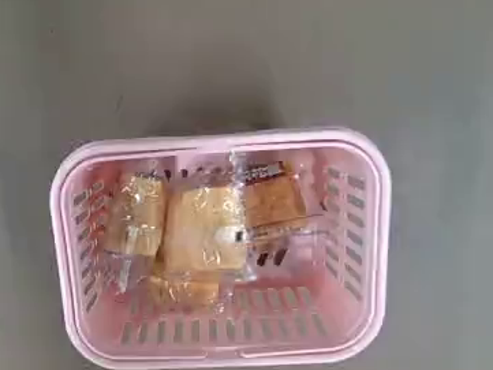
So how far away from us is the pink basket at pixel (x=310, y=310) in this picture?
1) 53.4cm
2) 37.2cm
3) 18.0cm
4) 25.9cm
1
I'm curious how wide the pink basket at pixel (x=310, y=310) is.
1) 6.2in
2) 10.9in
2
